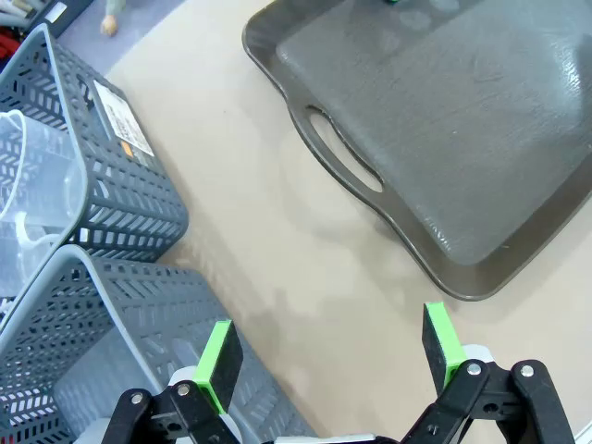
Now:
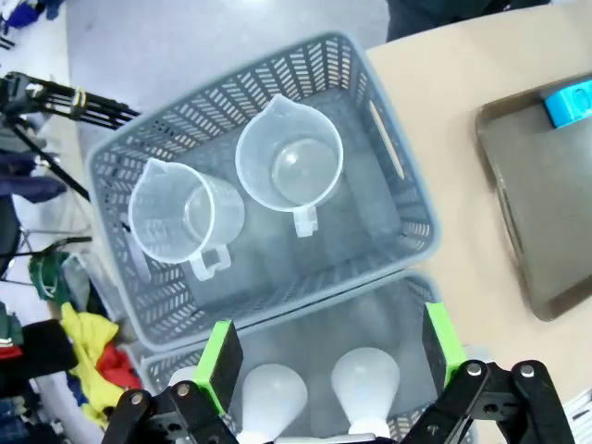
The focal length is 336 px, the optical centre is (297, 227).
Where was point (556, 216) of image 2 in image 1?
[441, 117]
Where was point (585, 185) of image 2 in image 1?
[482, 56]
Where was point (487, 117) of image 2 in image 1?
[267, 31]
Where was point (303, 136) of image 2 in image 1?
hidden
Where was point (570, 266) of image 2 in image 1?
[506, 190]
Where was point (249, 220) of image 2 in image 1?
hidden
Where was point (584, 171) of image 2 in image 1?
[469, 39]
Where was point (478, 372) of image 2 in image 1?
on the gripper
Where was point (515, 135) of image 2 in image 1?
[326, 36]
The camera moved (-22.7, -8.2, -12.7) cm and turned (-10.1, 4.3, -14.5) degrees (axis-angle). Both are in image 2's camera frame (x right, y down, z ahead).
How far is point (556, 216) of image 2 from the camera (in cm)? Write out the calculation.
Match in image 1: (441, 117)
Lens distortion: too large to triangulate
Depth by eye ~ 35.1 cm
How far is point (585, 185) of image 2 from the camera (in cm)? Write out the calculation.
Match in image 1: (482, 56)
Lens distortion: too large to triangulate
Depth by eye ~ 34.0 cm
